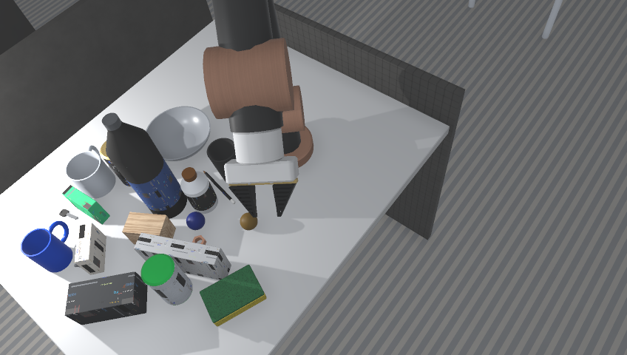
Question: What's the depth to the bottle @ [198, 191]? Give it in cm. Tell me briefly.
Answer: From the lens, the bottle @ [198, 191] is about 104.9 cm away.

Question: For the box @ [106, 298] and the mug @ [86, 167], which is farther from the camera? Answer in a sentence.
Answer: Between the box @ [106, 298] and the mug @ [86, 167], the greater distance from the camera belongs to the mug.

Question: Say how far the block @ [148, 225] is from the box @ [106, 298]. Give it in cm. Answer in a sentence.
Answer: The distance from the block @ [148, 225] to the box @ [106, 298] is 16.9 cm.

Question: Could you tell me how long the mug @ [86, 167] is in the real world? Give it in cm. Tell me briefly.
Answer: In real life, the mug @ [86, 167] is about 11.6 cm long.

Question: What does the bottle @ [198, 191] measure across? Give it in cm. Answer in a sentence.
Answer: Side to side, the width of the bottle @ [198, 191] is about 5.9 cm.

